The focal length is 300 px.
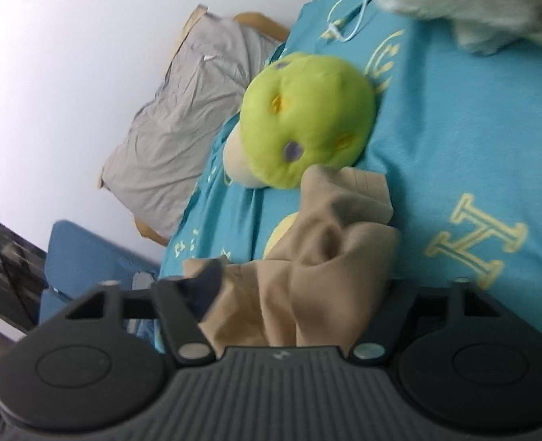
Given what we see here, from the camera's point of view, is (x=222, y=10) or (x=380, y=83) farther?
(x=222, y=10)

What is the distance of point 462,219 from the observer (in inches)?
4.93

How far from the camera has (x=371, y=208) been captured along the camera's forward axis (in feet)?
0.412

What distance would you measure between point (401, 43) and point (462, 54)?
74 mm

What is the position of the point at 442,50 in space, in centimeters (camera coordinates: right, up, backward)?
(11.7, 11.4, -15.4)

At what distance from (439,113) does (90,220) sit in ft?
4.216

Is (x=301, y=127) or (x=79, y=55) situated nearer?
(x=301, y=127)

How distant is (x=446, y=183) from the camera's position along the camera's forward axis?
141 mm

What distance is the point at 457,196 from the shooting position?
5.19 inches

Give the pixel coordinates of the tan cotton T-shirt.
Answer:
(318, 250)

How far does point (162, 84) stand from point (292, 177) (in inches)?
31.60

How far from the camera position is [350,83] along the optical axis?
0.683 feet

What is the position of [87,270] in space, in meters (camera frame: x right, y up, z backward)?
(-0.818, -0.240, -1.140)

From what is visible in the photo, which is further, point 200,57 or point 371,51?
point 200,57

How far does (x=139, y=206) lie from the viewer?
87.8cm

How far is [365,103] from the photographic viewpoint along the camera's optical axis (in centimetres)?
21.1

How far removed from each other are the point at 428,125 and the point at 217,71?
0.705 metres

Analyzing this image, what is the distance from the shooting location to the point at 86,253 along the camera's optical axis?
1.122 m
